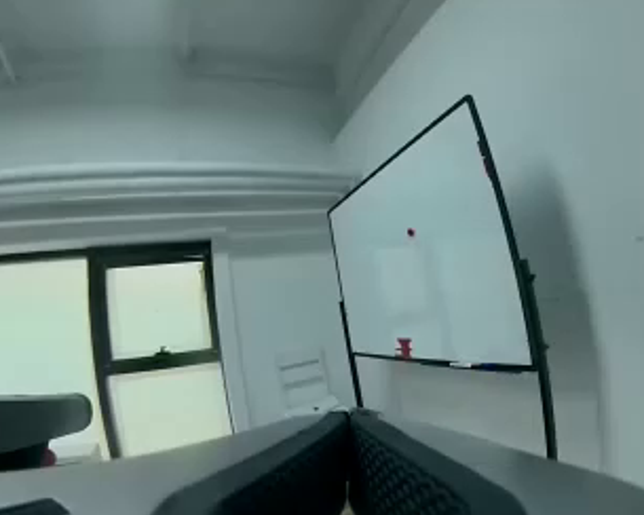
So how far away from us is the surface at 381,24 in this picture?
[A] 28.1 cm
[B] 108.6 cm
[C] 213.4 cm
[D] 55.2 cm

C

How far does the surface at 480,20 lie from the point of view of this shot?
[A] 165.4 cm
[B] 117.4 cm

B

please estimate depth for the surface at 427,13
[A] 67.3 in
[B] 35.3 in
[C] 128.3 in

A

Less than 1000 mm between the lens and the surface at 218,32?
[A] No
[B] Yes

A

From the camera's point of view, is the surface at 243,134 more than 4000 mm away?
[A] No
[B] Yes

A

